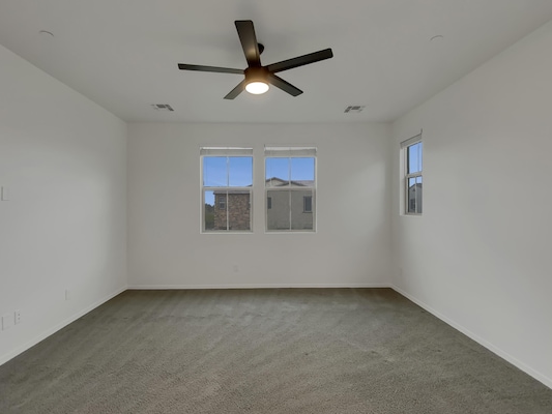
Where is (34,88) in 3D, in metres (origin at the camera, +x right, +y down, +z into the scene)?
(-2.27, -1.11, 2.74)

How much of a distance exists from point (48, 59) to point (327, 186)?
3.68 m

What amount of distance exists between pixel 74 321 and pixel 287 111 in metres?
3.65

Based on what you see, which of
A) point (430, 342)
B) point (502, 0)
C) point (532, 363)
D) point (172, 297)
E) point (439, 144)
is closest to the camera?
point (502, 0)

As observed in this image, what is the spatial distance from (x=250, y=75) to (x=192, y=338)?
2487 mm

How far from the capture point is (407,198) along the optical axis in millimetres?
4451

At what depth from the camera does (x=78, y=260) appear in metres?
3.41

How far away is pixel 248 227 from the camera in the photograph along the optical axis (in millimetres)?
4793

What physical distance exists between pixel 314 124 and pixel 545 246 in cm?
327

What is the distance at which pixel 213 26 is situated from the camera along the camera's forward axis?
7.17 feet

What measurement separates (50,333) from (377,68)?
4.16 metres

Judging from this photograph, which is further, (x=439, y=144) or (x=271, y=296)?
(x=271, y=296)

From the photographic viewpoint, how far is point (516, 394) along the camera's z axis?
2.06m

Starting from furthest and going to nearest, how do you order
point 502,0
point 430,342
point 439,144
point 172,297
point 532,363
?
1. point 172,297
2. point 439,144
3. point 430,342
4. point 532,363
5. point 502,0

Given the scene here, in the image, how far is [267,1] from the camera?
1930mm

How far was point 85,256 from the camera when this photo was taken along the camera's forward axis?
11.6 ft

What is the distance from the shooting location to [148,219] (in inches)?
180

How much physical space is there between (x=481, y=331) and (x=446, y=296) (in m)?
0.55

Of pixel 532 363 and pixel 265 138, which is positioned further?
pixel 265 138

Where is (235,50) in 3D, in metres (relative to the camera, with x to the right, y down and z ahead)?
(-0.34, -1.33, 2.51)

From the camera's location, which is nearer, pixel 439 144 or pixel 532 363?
pixel 532 363

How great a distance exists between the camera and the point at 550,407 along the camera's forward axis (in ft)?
6.36

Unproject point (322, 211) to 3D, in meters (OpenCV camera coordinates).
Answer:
(0.73, 0.07, 4.72)
